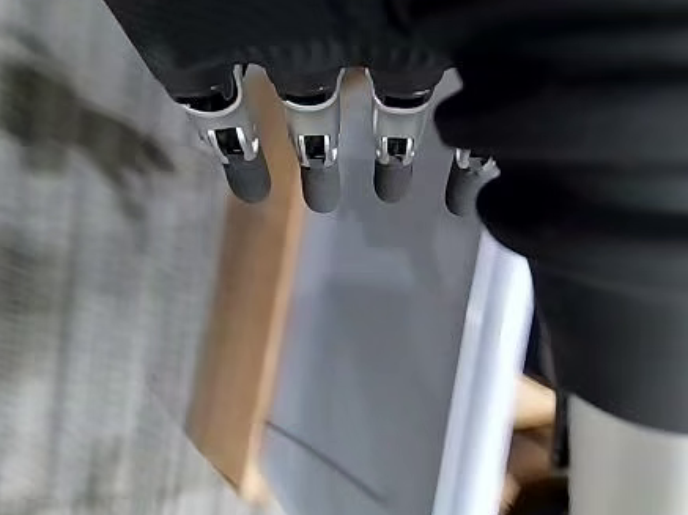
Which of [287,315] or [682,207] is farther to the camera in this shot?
[287,315]

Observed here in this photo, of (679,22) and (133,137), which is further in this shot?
(133,137)

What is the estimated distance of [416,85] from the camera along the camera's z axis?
12.9 centimetres

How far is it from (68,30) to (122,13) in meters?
0.545

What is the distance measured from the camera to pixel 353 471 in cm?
30.8

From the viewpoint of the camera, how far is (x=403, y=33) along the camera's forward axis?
7.1 cm

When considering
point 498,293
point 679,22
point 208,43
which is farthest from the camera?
point 498,293

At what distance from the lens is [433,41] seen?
0.210ft

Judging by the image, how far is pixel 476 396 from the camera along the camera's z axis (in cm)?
23.2

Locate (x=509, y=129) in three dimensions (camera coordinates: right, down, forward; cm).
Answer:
(1.9, -1.5, 5.9)

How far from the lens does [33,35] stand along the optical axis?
0.516 metres

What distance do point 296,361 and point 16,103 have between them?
0.388 metres

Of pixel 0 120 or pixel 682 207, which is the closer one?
pixel 682 207

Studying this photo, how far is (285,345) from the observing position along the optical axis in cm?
43.1

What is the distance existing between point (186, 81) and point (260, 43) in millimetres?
29

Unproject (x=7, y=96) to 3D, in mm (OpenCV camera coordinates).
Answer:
(-332, -157, 508)

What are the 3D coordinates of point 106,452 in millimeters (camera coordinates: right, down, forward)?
(-282, 232, 571)

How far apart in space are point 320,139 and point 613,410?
0.397 feet

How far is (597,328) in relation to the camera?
6.2cm

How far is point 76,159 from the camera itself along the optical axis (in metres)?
0.539

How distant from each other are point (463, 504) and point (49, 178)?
51.4 cm

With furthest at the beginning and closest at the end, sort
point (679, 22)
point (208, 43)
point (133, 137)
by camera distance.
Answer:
1. point (133, 137)
2. point (208, 43)
3. point (679, 22)

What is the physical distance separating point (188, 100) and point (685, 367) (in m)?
0.116
